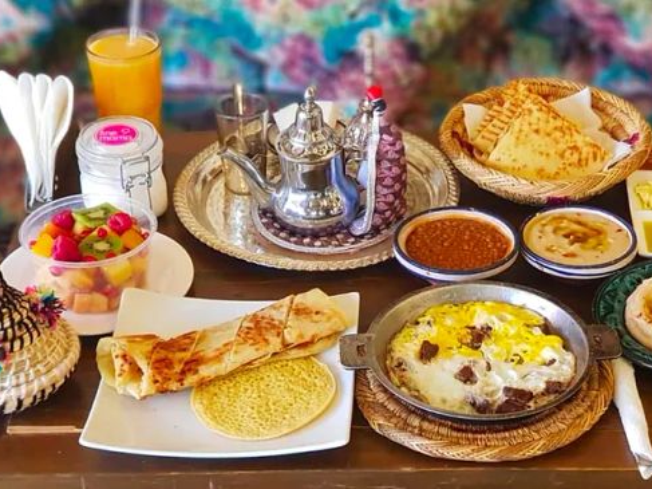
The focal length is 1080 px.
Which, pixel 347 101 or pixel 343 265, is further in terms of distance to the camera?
pixel 347 101

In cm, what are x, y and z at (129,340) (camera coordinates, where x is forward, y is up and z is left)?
(141, -12, 25)

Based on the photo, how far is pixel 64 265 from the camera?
1.48m

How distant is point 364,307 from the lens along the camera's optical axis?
5.06ft

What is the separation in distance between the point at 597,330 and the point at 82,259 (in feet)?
2.29

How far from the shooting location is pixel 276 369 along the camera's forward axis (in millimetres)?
1406

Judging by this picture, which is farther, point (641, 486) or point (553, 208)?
point (553, 208)

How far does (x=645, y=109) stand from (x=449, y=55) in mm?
473

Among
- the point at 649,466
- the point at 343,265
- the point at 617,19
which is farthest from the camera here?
the point at 617,19

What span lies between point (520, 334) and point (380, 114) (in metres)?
0.43

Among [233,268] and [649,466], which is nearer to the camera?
[649,466]

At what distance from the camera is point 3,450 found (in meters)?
1.32

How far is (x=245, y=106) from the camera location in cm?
186

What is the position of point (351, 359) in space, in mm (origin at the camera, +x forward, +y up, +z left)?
(1351, -144, -32)

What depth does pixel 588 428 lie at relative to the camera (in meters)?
1.30

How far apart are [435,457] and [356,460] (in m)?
0.09

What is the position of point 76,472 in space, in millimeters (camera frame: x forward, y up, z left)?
(1288, -268, 293)

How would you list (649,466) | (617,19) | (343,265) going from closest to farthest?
(649,466) → (343,265) → (617,19)

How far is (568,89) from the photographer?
196cm

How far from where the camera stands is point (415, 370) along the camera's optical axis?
1.36 meters

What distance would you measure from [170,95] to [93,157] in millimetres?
866

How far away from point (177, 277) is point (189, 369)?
26 centimetres

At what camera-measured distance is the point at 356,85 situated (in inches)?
96.6
